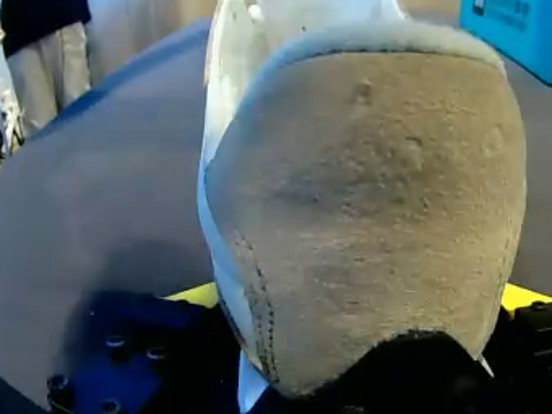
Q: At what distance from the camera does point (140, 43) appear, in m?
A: That's 1.91 metres.
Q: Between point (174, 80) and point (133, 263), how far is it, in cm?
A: Best guess: 31 centimetres.
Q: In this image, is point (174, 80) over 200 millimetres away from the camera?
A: Yes
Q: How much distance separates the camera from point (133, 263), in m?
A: Close to 0.18 metres.
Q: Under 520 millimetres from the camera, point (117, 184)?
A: Yes
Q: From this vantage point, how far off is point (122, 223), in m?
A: 0.21 metres or so.
